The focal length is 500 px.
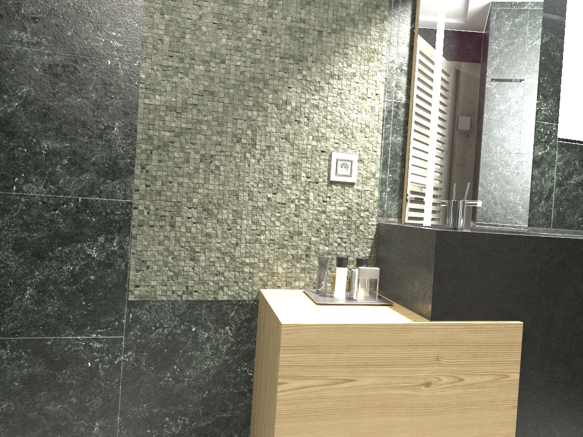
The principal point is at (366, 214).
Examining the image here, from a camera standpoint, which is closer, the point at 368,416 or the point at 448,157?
the point at 368,416

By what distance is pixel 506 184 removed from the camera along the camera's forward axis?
8.18ft

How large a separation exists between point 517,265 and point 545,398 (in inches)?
21.0

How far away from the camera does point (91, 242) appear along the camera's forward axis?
1.96m

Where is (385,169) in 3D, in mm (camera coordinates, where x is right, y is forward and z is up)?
(93, 2340, 214)

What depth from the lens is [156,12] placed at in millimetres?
2011

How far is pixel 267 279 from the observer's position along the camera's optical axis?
218 centimetres

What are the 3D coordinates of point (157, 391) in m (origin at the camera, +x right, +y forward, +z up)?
(-0.86, 2.05, -0.73)

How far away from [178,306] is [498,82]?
71.5 inches

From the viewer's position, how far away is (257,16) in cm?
214

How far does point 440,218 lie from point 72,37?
1.72 m

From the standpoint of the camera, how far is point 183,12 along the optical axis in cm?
204

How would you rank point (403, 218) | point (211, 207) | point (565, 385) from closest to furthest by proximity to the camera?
point (565, 385)
point (211, 207)
point (403, 218)

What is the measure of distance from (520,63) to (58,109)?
2.08 meters

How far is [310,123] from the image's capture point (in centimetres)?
222

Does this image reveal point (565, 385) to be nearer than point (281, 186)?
Yes

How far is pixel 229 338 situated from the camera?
214 centimetres

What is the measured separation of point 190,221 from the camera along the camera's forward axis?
2071 mm

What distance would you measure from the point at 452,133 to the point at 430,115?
0.46ft

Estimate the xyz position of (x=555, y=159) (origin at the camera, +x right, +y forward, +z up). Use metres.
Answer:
(1.00, 2.64, 0.29)

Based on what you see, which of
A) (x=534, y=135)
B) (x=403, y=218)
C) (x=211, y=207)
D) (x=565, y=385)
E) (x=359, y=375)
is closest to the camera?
(x=359, y=375)

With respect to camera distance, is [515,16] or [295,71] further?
[515,16]

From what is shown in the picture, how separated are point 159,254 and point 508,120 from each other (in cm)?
174
